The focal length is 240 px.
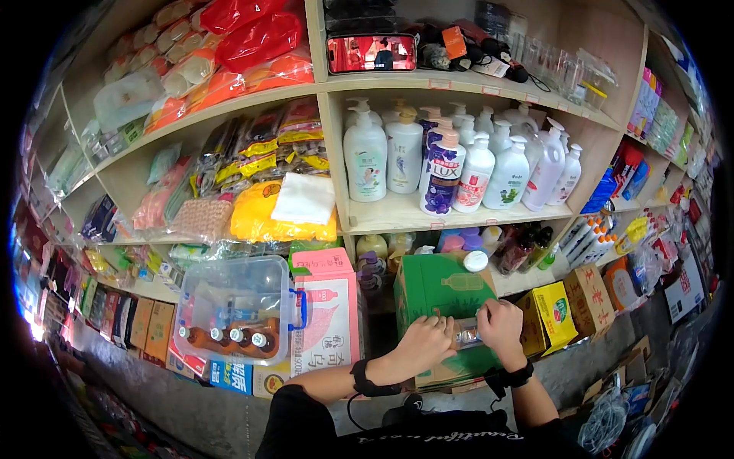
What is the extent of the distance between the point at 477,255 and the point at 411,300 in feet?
0.64

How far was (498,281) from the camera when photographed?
0.89 m

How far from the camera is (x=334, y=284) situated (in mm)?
562

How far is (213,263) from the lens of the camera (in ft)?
2.29

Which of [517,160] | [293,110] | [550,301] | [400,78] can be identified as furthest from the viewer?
[550,301]

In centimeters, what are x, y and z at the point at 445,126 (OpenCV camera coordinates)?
(18.0, -22.8, 51.6)

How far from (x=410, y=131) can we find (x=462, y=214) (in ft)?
0.92

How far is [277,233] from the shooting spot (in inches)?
21.99

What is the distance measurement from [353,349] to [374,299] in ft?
1.04

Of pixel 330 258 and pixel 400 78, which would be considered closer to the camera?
pixel 400 78

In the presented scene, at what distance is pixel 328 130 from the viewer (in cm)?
38.2

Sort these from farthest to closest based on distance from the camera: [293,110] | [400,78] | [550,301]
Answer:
[550,301], [293,110], [400,78]

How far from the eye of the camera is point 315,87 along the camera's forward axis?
319mm

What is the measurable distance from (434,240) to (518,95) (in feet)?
2.20

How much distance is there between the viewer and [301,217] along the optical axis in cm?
56.3

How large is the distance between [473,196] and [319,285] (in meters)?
0.46

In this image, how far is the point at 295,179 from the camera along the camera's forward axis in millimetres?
608

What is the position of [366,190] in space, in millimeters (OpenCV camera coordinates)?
(-12, -82, 631)

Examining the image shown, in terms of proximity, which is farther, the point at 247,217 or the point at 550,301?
the point at 550,301

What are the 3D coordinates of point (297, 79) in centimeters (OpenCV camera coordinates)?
(-12.0, -22.9, 31.9)

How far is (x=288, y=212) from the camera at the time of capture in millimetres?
565

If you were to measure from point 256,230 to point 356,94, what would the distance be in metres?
0.45

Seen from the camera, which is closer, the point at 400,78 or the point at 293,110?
the point at 400,78
